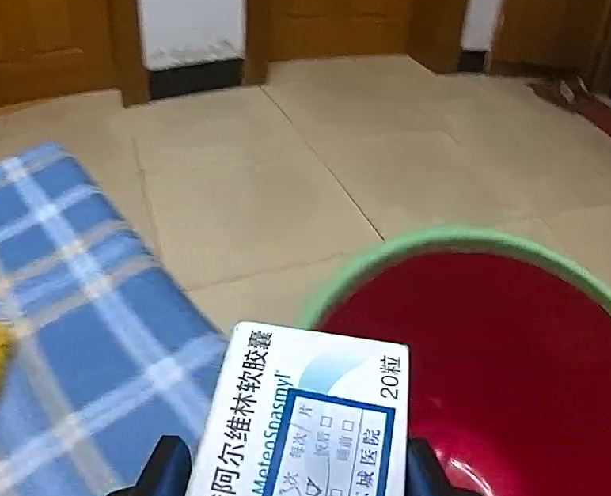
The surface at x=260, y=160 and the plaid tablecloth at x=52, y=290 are 1189 mm apart.
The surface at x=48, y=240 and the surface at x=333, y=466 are 225 mm apart.
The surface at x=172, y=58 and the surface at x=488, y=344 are 1586 mm apart.
